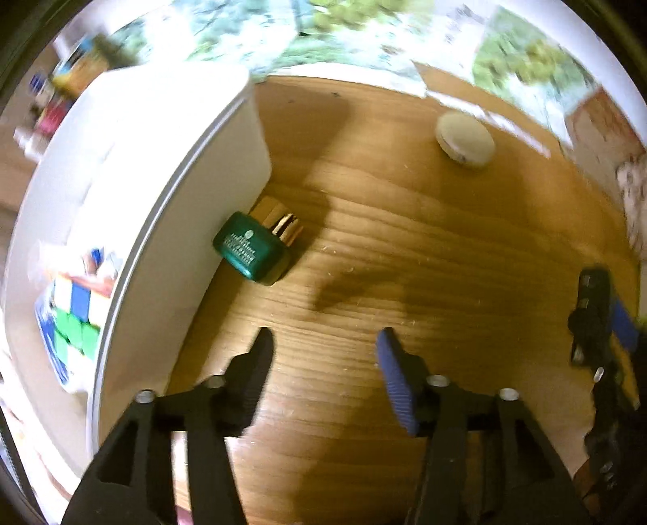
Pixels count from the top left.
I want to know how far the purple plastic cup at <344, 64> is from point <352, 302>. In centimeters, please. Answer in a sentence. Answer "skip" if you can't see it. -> skip
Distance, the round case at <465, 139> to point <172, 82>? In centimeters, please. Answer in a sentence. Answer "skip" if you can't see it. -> It's about 24.7 cm.
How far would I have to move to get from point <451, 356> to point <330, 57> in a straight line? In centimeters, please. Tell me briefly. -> Approximately 29.3 cm.
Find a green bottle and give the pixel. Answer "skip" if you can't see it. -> <253, 252>
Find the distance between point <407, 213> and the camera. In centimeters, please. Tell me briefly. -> Depth: 16.1 cm.
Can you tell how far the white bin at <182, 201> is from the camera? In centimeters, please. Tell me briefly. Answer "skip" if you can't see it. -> Close to 10.0 cm.
